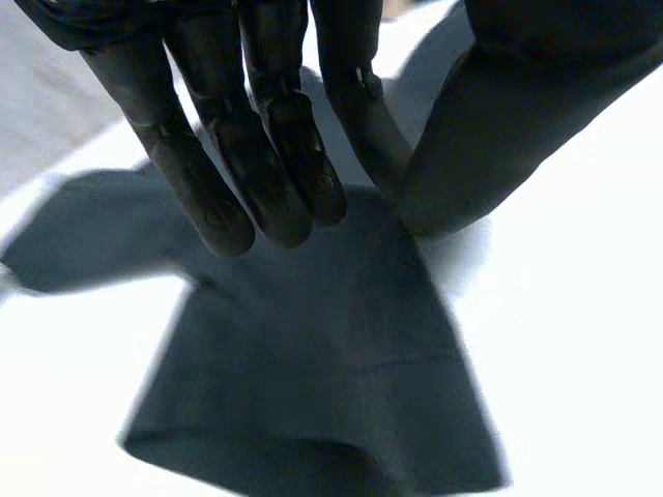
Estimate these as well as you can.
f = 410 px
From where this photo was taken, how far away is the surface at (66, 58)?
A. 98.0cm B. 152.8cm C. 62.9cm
C
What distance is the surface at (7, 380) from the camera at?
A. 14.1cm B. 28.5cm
B
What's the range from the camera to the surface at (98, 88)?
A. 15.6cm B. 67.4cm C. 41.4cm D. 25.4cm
B
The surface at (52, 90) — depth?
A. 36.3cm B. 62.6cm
B
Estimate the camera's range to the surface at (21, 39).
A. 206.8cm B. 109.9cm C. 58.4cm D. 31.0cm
C
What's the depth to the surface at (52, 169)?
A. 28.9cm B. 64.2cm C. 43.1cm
B
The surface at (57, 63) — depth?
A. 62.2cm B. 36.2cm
A
